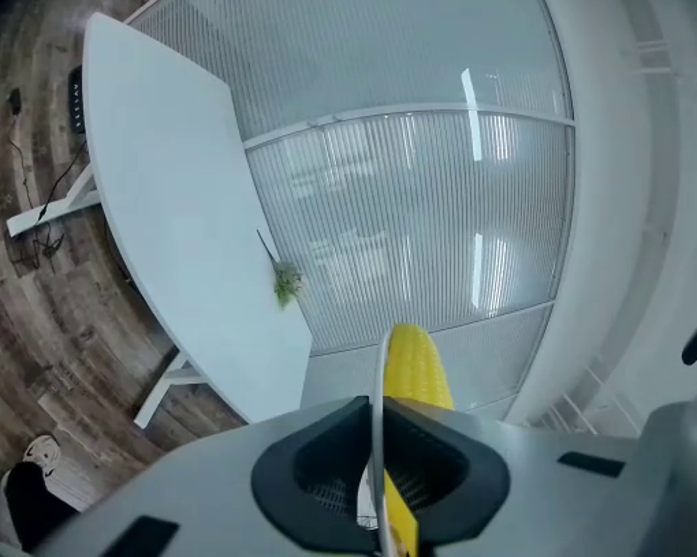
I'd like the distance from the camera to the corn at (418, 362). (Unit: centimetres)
11.6 cm
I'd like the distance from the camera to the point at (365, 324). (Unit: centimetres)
106.4 cm
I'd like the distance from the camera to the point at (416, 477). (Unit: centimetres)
6.2 cm
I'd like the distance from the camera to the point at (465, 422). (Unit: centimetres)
6.0 cm
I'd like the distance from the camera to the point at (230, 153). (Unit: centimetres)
60.0 cm
